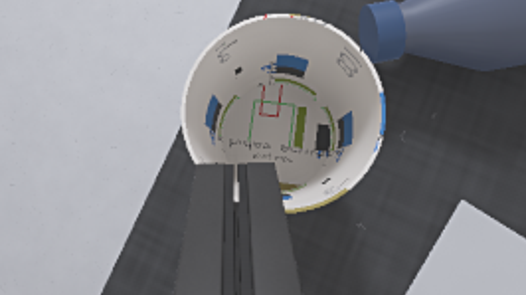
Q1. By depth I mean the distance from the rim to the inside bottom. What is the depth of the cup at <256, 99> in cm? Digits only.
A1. 8

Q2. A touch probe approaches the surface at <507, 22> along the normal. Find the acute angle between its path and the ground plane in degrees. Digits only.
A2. 51

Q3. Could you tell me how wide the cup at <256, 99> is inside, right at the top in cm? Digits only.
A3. 7

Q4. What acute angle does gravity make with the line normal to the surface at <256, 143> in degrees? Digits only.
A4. 0

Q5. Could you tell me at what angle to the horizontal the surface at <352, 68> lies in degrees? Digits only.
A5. 87

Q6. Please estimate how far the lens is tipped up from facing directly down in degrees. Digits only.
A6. 6

